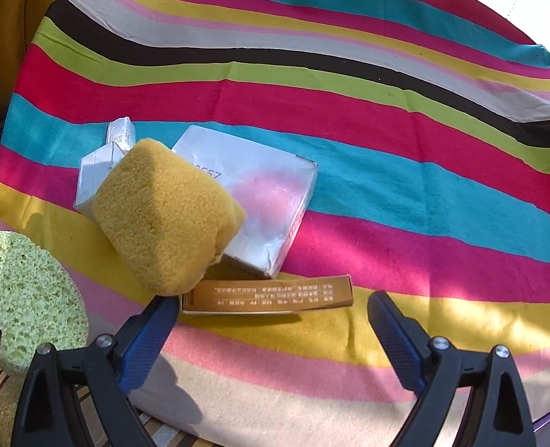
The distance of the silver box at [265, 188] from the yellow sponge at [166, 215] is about 0.053 m.
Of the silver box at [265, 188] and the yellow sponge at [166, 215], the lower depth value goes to the yellow sponge.
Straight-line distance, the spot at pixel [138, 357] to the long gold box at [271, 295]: 0.061 m.
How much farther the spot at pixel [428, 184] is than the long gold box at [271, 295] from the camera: 0.056 m.
